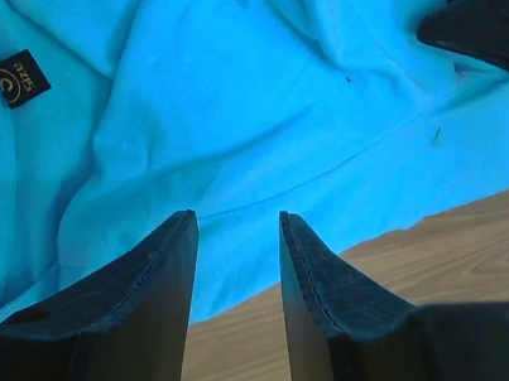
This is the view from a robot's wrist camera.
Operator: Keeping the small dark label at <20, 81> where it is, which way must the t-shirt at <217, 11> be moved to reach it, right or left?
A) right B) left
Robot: B) left
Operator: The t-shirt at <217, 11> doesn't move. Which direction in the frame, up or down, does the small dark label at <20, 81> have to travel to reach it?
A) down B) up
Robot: B) up
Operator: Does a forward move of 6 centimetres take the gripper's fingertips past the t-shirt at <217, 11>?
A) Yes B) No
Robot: B) No
